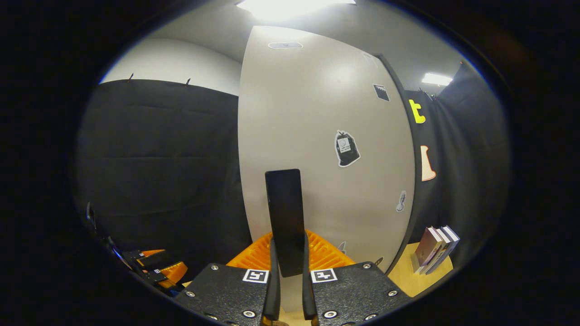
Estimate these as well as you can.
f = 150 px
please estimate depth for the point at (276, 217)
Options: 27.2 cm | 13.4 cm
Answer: 13.4 cm
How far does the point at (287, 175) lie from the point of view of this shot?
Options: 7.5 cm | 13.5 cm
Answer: 13.5 cm
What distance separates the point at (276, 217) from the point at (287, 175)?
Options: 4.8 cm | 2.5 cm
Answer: 4.8 cm
